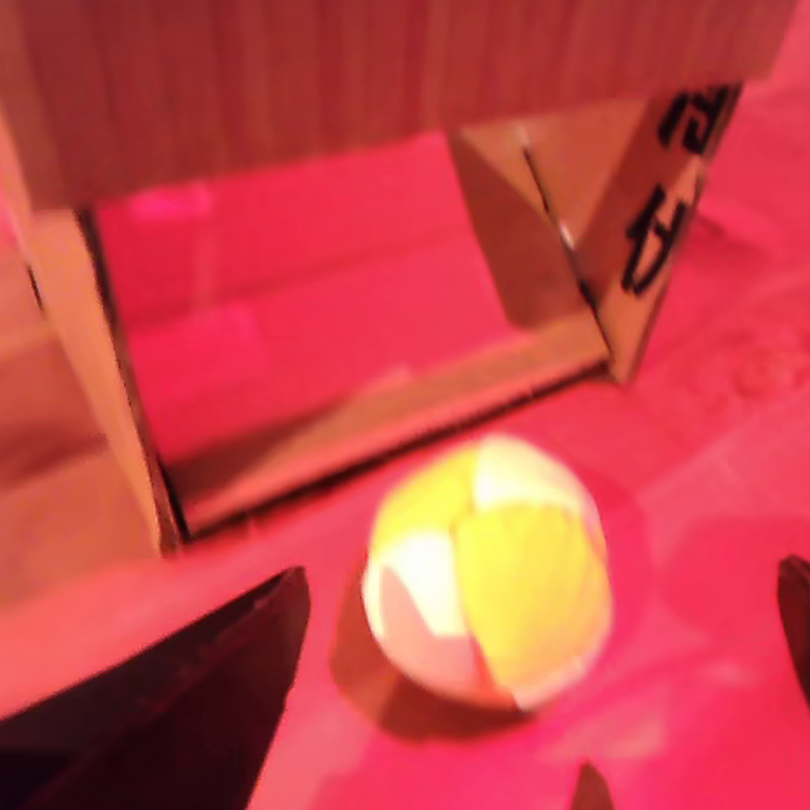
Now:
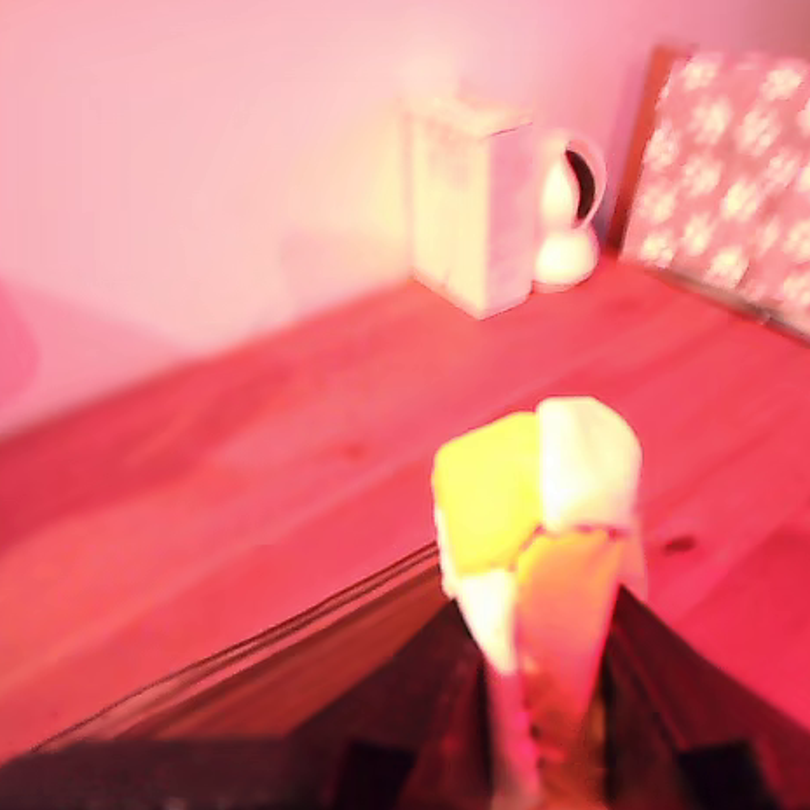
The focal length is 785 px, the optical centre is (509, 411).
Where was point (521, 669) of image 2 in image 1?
moved
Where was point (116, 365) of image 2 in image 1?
out of view
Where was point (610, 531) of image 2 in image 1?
moved
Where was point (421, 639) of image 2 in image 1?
on the gripper
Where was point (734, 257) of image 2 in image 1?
out of view
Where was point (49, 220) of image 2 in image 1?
out of view
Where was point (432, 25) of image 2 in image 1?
out of view
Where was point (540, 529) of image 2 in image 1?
moved
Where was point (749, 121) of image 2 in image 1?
out of view
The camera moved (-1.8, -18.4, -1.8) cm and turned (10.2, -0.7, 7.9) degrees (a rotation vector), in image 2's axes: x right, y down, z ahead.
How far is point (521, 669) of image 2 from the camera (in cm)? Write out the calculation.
In image 1: it moved, so can't triangulate
Depth by eye ~ 9.5 cm
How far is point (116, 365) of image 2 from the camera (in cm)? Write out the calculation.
In image 1: out of view, so can't triangulate
Depth by eye ~ 52.6 cm
